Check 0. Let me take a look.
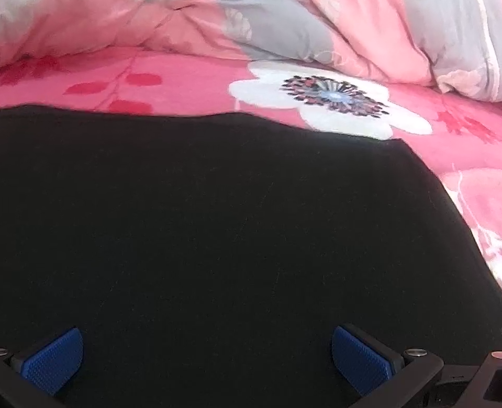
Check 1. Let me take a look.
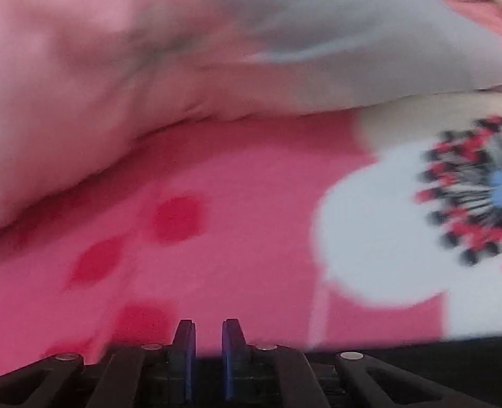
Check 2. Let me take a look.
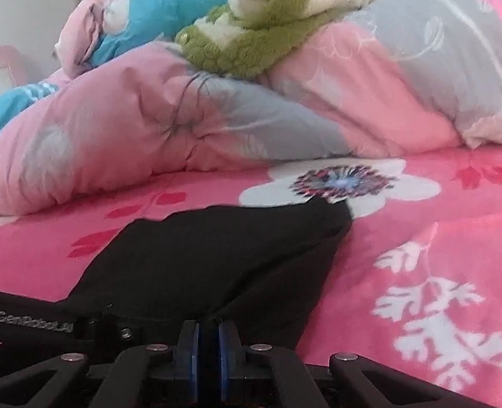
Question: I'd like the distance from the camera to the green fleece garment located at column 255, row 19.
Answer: 51.3 cm from the camera.

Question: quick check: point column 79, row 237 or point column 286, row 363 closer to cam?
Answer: It's point column 286, row 363.

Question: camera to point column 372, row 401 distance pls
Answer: The depth is 6.8 cm.

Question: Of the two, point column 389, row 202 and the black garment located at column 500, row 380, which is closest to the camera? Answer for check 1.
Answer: The black garment located at column 500, row 380 is the nearer one.

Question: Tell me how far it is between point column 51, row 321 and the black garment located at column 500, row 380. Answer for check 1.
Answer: Roughly 25.3 cm.

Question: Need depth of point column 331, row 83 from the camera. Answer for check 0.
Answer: Point column 331, row 83 sits about 49.3 cm away.

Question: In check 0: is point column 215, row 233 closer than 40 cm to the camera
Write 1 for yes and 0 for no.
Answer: 1

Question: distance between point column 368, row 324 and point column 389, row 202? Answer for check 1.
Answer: Looks like 7.2 cm.

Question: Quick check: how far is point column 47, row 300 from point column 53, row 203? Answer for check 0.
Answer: My estimate is 7.5 cm.

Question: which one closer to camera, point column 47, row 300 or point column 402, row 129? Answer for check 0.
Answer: point column 47, row 300

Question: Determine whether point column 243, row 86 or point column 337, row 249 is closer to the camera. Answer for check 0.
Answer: Closer: point column 337, row 249

